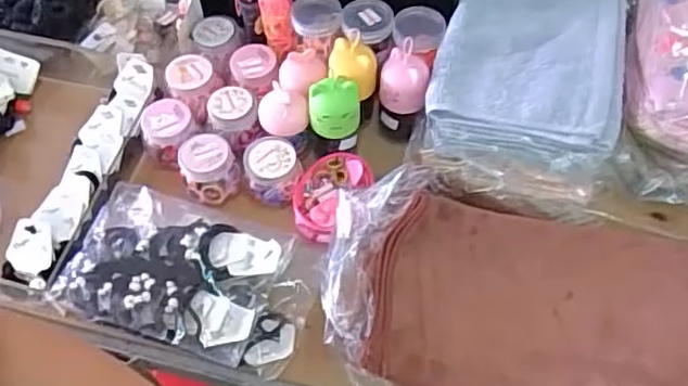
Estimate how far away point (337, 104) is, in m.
0.634
